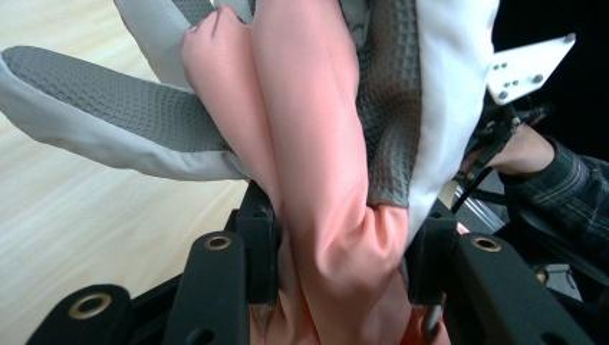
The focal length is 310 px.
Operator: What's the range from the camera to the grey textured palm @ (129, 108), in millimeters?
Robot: approximately 88 mm
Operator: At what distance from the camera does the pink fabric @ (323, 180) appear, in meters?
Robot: approximately 0.070 m
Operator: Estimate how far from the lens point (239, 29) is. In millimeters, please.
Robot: approximately 77 mm
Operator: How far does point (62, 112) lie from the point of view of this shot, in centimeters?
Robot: approximately 8.0 cm
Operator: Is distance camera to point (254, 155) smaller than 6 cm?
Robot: no
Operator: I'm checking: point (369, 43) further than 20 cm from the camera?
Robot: no
